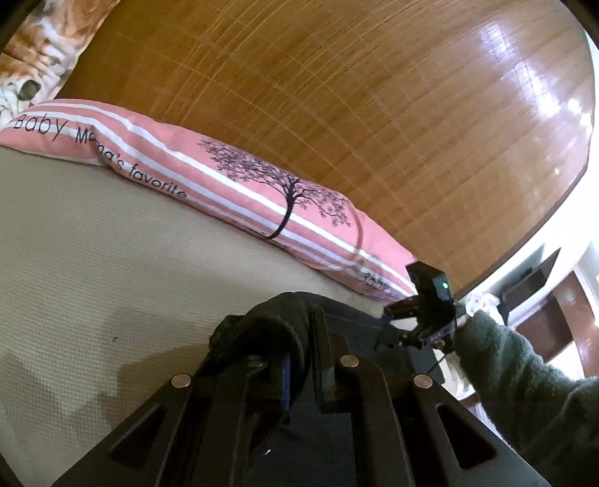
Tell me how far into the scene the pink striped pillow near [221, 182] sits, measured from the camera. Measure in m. 0.252 m
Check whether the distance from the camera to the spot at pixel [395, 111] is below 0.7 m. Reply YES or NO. YES
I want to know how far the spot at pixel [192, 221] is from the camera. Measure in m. 0.260 m
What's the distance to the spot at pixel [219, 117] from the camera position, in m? 0.359 m
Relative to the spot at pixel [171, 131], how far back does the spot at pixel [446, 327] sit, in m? 0.079 m
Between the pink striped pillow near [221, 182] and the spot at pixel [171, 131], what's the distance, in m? 0.094 m
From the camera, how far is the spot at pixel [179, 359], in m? 0.166 m
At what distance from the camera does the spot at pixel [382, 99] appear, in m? 0.370 m
